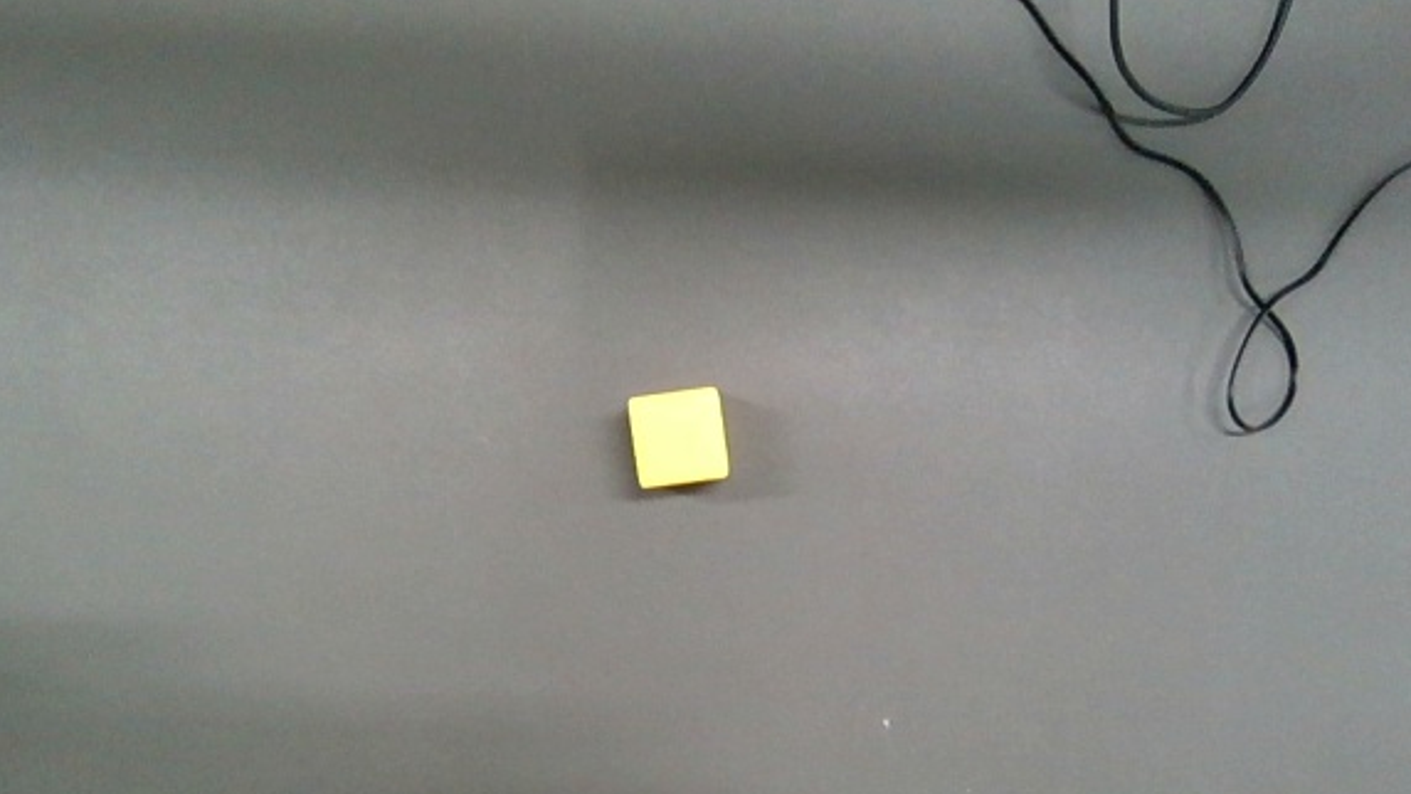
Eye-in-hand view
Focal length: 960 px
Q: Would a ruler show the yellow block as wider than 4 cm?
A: Yes
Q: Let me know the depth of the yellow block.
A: 53.0 cm
